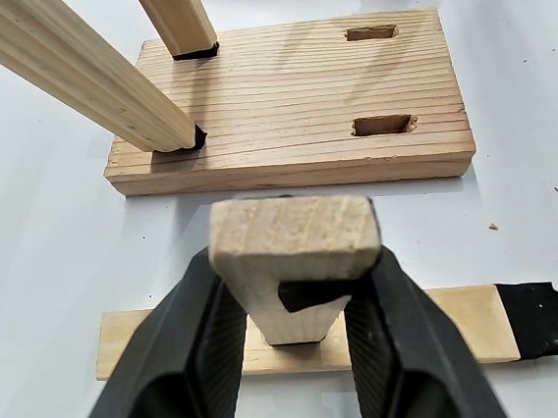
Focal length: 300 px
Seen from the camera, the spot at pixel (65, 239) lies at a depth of 0.190 m.
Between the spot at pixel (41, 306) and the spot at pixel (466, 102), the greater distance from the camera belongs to the spot at pixel (466, 102).
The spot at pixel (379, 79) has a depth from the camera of 0.191 m.
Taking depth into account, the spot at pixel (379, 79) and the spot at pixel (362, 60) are 0.021 m apart.
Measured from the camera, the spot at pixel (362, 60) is 0.200 m away.
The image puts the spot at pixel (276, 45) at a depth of 0.215 m.
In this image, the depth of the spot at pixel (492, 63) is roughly 0.212 m.
